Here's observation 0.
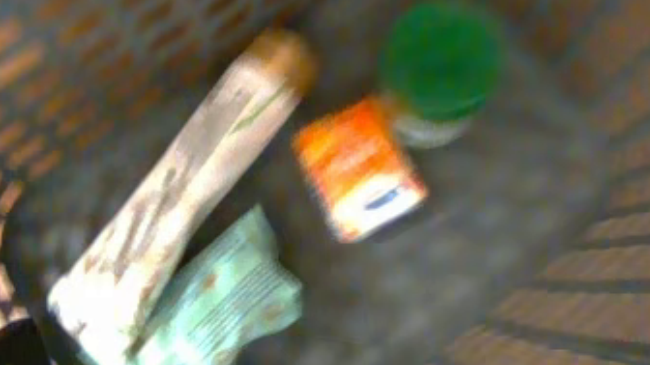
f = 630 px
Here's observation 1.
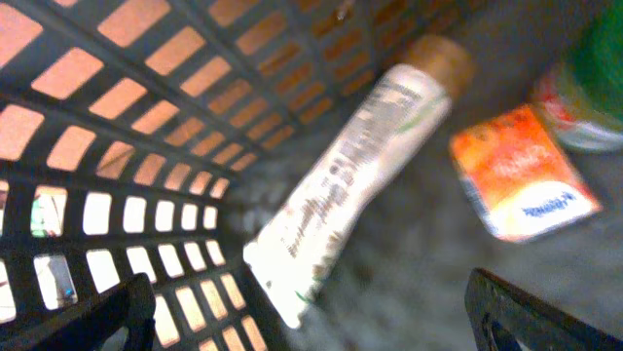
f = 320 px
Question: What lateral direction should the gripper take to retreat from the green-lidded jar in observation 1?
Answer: left

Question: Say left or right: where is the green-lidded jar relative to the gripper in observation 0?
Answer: right

